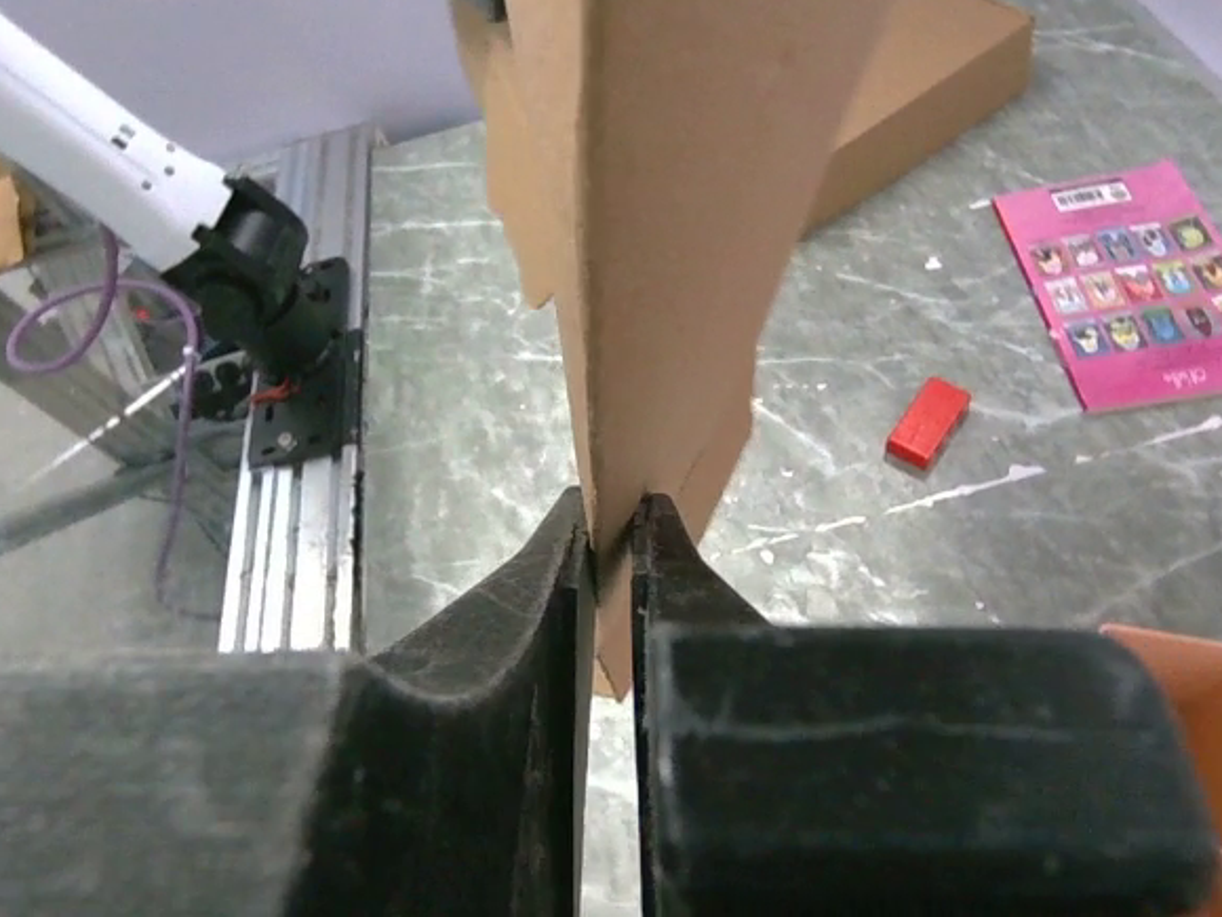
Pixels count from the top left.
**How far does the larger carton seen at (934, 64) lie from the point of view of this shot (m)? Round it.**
The estimated depth of the larger carton seen at (934, 64) from the camera is 0.64 m.

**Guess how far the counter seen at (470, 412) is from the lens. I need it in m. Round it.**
The counter seen at (470, 412) sits 0.60 m from the camera.

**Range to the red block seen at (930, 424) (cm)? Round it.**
The estimated depth of the red block seen at (930, 424) from the camera is 52 cm.

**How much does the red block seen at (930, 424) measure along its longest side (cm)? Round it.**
In real life, the red block seen at (930, 424) is about 6 cm long.

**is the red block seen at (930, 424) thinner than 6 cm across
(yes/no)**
Yes

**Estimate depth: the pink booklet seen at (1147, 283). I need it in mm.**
The z-distance from the camera to the pink booklet seen at (1147, 283) is 555 mm.

